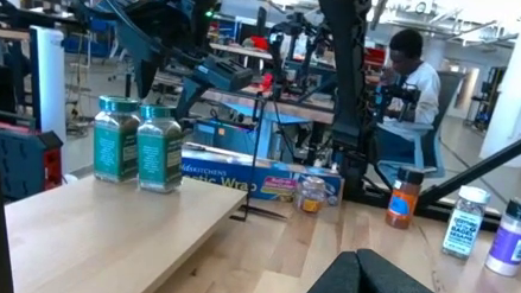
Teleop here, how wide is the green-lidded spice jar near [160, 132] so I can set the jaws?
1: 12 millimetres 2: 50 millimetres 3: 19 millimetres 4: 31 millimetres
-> 2
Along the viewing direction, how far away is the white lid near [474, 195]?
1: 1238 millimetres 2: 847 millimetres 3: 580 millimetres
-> 3
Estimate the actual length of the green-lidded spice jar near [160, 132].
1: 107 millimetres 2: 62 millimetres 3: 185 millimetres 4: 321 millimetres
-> 1
